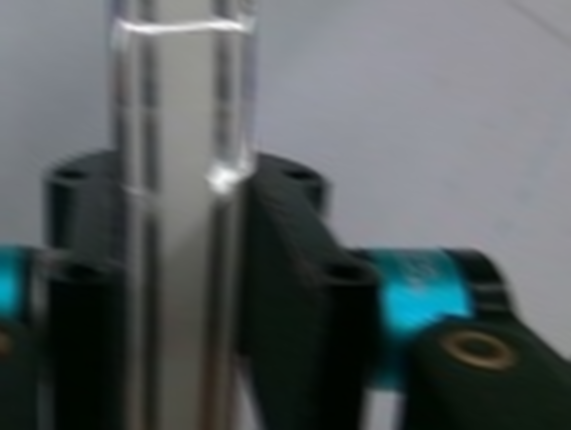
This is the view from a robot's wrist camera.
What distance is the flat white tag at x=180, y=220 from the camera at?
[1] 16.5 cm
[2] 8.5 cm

[2] 8.5 cm

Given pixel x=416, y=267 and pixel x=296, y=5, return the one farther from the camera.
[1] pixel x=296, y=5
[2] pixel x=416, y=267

[1] pixel x=296, y=5

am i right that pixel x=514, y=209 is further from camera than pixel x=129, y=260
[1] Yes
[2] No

[1] Yes

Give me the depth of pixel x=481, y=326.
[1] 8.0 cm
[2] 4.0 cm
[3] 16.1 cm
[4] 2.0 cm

[1] 8.0 cm

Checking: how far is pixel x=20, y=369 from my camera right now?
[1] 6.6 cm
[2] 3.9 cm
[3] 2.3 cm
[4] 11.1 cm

[1] 6.6 cm

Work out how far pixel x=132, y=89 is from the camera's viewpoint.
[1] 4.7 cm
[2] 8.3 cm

[2] 8.3 cm

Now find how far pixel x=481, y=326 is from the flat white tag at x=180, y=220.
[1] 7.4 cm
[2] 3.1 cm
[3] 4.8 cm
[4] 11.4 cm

[2] 3.1 cm

